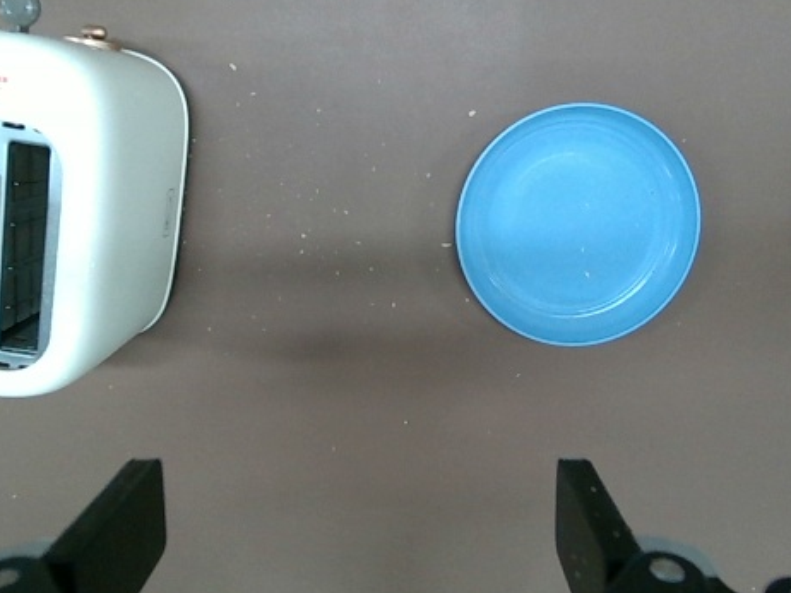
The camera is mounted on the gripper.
the blue plate at x=577, y=223 measured width: 19.7 cm
deeper of the white toaster at x=108, y=197 and the blue plate at x=577, y=223: the blue plate
